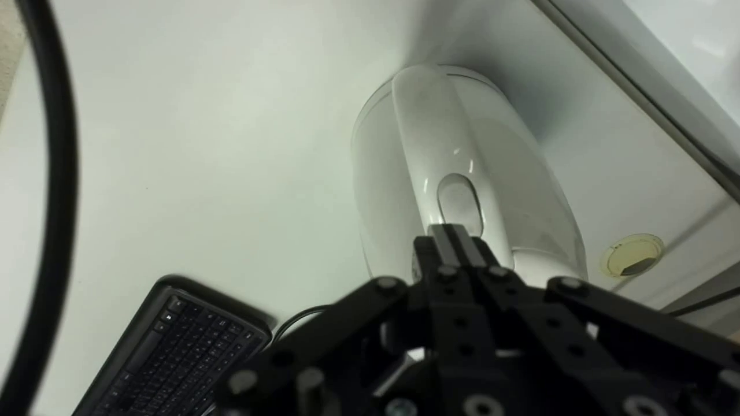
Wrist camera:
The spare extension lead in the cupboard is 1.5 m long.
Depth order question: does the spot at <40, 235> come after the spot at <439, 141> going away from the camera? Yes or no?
yes

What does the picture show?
A black gripper reaches over a white electric kettle on a white desk, with a black keyboard nearby.

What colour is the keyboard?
Black

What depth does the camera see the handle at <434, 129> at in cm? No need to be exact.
about 20 centimeters

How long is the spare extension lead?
1.5 m

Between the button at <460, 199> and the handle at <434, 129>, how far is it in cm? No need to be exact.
about 4 centimeters

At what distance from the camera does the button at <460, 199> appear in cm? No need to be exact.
about 19 centimeters

